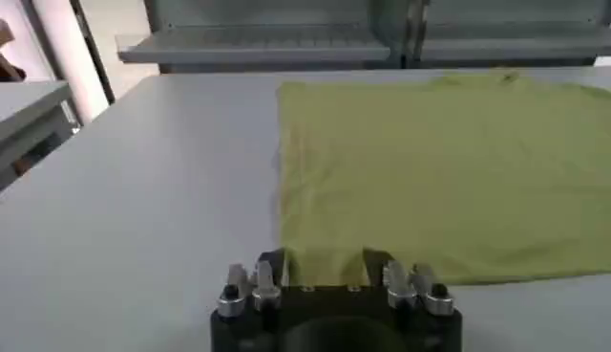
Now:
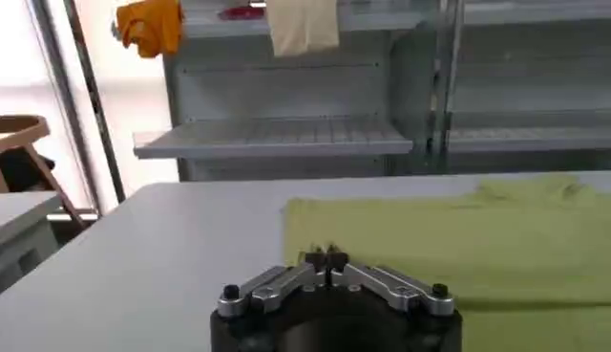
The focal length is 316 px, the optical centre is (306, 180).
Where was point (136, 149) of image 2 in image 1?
[120, 53]
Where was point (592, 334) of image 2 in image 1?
[490, 153]
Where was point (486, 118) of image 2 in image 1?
[462, 29]
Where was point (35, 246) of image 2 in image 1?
[55, 129]
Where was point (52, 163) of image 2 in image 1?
[23, 72]
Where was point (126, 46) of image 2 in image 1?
out of view
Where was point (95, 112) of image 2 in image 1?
[75, 12]
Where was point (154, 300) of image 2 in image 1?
[187, 143]
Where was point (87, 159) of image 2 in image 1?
[59, 69]
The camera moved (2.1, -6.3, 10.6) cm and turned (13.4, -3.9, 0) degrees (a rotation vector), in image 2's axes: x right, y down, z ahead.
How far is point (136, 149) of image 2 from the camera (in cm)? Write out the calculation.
Same point in image 1: (120, 53)
Lens distortion: small
Corrected for the turn = (120, 53) rotated by (-13.4, 3.9, 0) degrees = (158, 136)
Parallax in x = 158 - 136 = 22 px
Pixels from centre = 158 - 306 = -148 px
Depth = (focal length * move right - pixels from centre * move ahead) / parallax = (316 * 2.1 - (-148) * 10.6) / 22 = (663.6 - (-1568.8)) / 22 = 2232.4 / 22 = 101.5 cm
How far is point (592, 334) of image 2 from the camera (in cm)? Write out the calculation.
Same point in image 1: (490, 153)
Lens distortion: small
Corrected for the turn = (490, 153) rotated by (-13.4, 3.9, 0) degrees = (522, 228)
Parallax in y = 228 - 334 = -106 px
Pixels from centre = 228 - 180 = 48 px
Depth = (focal length * move down - pixels from centre * move ahead) / parallax = (316 * (-6.3) - 48 * 10.6) / (-106) = (-1990.8 - 508.8) / (-106) = -2499.6 / (-106) = 23.6 cm
